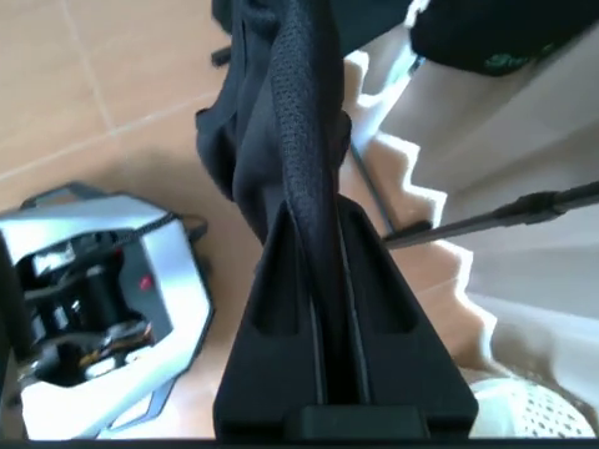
Prompt: In this image, which is closer: pixel 106,408 or pixel 406,210?
Response: Pixel 106,408

Prompt: In this image, which is closer: pixel 406,196 or pixel 553,50?
Response: Pixel 553,50

Prompt: In this image, which is closer: pixel 68,122 or pixel 80,227?
Response: Pixel 80,227

Prompt: How much is the distance from pixel 406,210 to pixel 106,408?
Response: 93.5 centimeters

Prompt: More than 200 centimeters between the camera and pixel 474,349? Return a boolean.
Response: False

